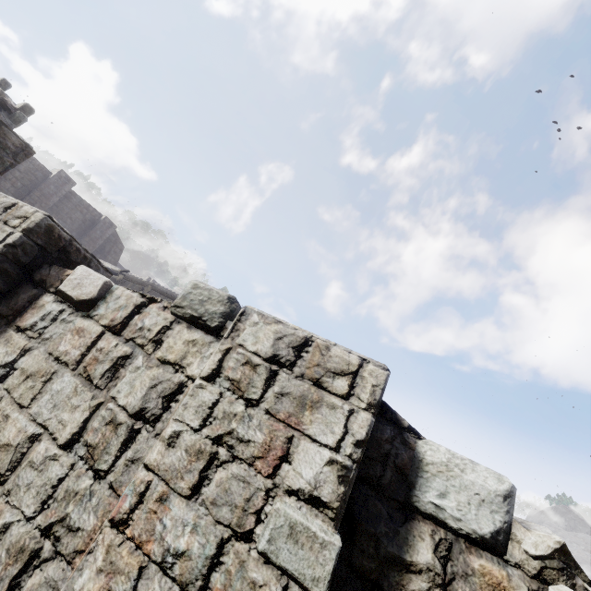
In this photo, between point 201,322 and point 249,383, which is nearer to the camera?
point 249,383

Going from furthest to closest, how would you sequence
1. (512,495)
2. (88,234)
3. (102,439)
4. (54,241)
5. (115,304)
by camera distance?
(88,234)
(54,241)
(115,304)
(102,439)
(512,495)

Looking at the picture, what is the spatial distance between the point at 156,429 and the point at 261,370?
109cm

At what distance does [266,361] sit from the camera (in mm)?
2248

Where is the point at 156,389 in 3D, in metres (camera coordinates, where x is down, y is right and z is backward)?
(0.84, -1.25, -2.66)

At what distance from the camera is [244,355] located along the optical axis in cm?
230

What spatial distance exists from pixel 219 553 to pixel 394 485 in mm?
1205

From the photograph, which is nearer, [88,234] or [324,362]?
[324,362]

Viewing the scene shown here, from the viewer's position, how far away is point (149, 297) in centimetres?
322

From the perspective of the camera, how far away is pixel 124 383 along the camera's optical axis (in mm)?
2723

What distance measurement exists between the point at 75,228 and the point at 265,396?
28.2 meters

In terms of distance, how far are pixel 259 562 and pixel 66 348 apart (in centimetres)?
270

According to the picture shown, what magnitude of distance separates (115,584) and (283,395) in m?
1.37

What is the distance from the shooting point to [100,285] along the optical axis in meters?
3.30

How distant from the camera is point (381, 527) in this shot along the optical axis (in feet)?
6.44

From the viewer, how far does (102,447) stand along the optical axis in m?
2.45

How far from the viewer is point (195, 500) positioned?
1829 millimetres

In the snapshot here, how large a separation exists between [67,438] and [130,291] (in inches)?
58.6

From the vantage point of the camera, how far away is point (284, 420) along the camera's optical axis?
201 centimetres

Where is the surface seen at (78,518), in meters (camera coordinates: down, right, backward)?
(1.66, -1.61, -2.20)

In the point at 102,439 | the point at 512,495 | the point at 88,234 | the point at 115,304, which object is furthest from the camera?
the point at 88,234

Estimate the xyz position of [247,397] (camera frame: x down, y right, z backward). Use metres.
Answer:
(0.73, -0.35, -2.12)
